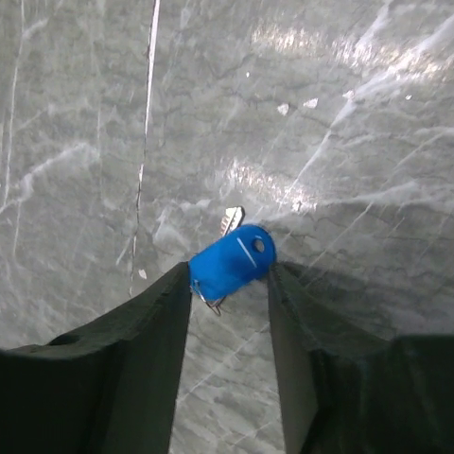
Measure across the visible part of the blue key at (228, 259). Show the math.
Physical span ≈ 2.2 cm
Edges: (218, 240), (244, 286)
Span in pixels = √((244 − 218)² + (286 − 240)²) = 53 px
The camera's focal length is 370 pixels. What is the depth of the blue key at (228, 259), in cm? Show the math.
Depth = focal length × physical span / span in pixels = 370 × 2.2 / 53 = 15.4 cm
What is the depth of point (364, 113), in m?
0.116
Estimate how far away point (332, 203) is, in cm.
13.0
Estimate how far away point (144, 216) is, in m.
0.191
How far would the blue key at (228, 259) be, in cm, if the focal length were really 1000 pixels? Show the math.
Depth = focal length × physical span / span in pixels = 1000 × 2.2 / 53 = 41.5 cm
